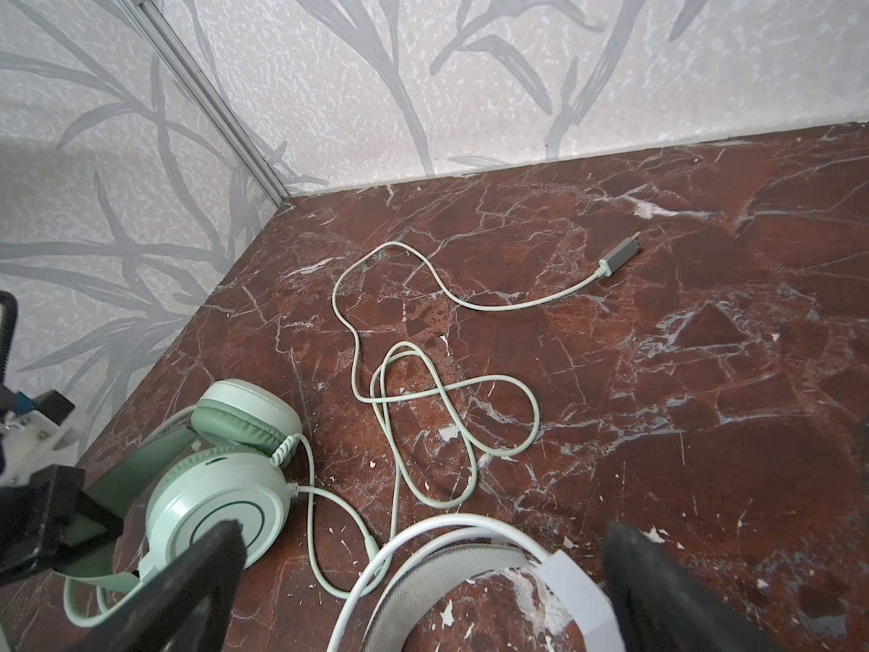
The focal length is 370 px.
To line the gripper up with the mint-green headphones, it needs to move 13.9 cm left.
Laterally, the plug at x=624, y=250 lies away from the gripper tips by 20.1 cm right.
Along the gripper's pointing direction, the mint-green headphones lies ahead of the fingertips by 13.5 cm.
